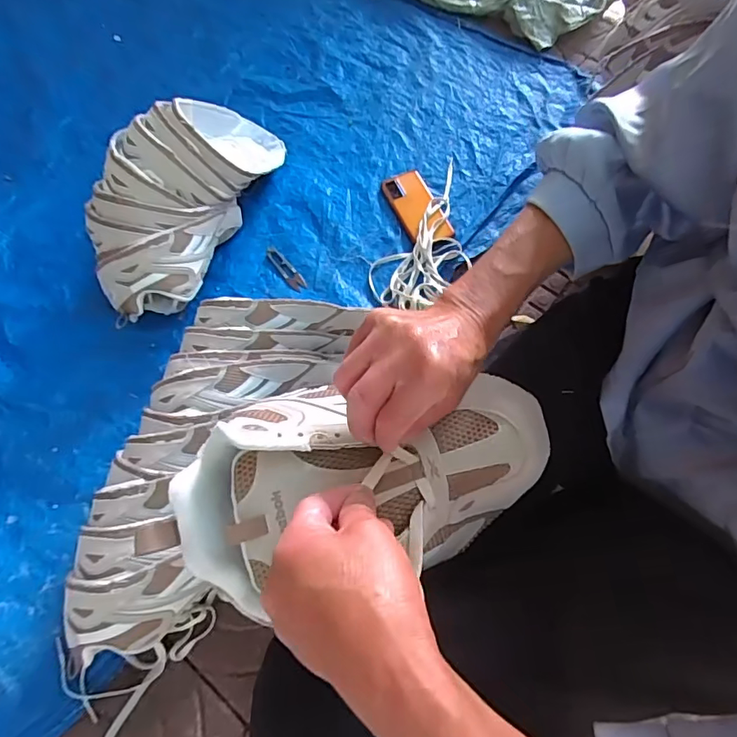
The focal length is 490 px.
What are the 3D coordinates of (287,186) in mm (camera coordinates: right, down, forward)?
(-143, -340, 899)

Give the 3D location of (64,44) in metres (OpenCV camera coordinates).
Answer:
(-0.622, -0.683, 1.045)

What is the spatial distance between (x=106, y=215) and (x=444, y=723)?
2.486ft

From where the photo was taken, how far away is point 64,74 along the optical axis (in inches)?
40.35

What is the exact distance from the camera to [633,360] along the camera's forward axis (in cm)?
34.2

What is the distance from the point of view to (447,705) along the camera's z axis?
19.0cm

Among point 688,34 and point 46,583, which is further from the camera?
point 46,583

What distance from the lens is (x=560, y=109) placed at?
0.90 metres

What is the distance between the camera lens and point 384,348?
0.28m

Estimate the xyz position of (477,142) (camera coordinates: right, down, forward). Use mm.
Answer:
(219, -450, 902)

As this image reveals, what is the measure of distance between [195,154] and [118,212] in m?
0.13

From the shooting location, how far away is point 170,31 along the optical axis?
108.0 cm

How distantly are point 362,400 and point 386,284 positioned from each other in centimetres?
57.3

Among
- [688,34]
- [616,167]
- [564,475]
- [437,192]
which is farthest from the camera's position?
[437,192]

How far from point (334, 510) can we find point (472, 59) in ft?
3.41

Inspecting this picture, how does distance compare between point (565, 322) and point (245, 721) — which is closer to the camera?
point (565, 322)

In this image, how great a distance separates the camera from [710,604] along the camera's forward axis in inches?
11.89

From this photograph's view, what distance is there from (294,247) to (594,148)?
621 millimetres

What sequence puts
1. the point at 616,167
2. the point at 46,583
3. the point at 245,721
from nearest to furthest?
the point at 616,167
the point at 245,721
the point at 46,583

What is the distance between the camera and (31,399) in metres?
0.81

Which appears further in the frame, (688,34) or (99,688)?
(99,688)

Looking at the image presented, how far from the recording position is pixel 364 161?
3.006ft

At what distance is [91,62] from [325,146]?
51.8 cm
